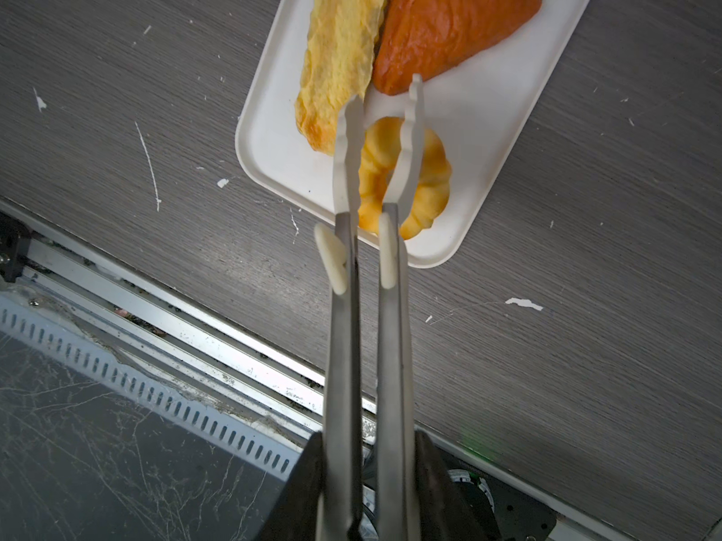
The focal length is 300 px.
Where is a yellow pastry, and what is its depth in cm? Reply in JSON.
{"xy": [344, 21], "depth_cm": 22.8}
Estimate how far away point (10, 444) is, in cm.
35.6
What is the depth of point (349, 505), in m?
0.063
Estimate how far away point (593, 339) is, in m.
0.287
